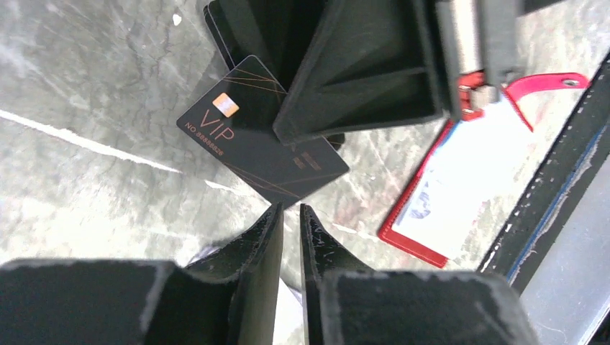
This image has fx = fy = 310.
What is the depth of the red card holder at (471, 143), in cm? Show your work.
Real size: about 17.8 cm
Opposite edges: (395, 247), (528, 76)
Apparent size = sqrt((528 - 395)^2 + (247 - 76)^2) = 217 px
Depth = focal length * real size / apparent size = 310 * 17.8 / 217 = 25.4 cm
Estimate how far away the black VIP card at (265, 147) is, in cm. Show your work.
Real size: about 8.1 cm
Opposite edges: (213, 87), (307, 195)
Apparent size = sqrt((307 - 213)^2 + (195 - 87)^2) = 143 px
Depth = focal length * real size / apparent size = 310 * 8.1 / 143 = 17.6 cm
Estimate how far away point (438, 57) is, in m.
0.112
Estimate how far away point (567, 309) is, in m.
0.516
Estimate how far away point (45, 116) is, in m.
0.133
